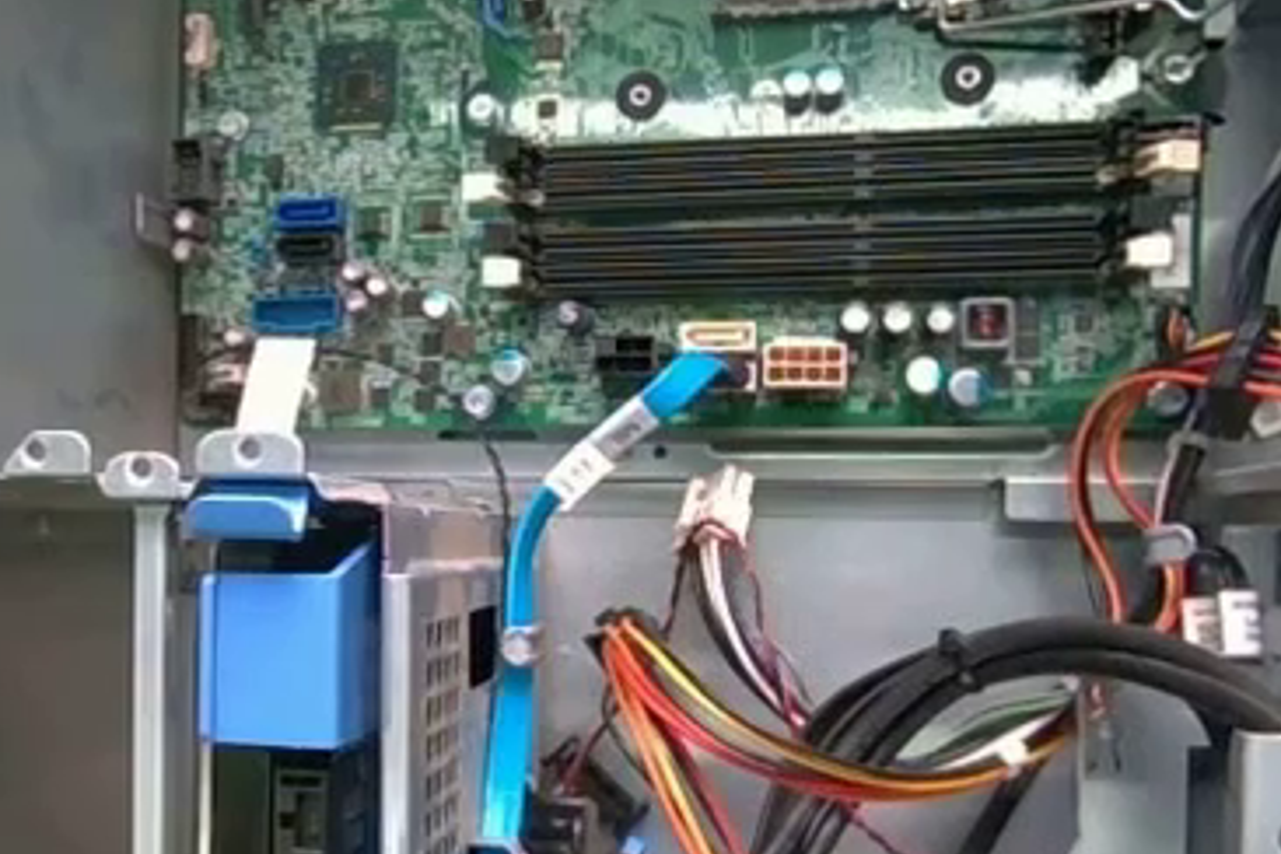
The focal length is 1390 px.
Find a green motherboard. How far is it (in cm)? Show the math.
Pixel: (593, 110)
Edge pixels: (187, 61), (1198, 61)
Apparent span = 1198 - 187 = 1011 px
True span ≈ 24.1 cm
Depth = focal length * true span / apparent span = 1390 * 24.1 / 1011 = 33.1 cm
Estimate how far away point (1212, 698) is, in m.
0.230
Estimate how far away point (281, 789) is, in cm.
21.5
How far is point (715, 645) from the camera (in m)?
0.341
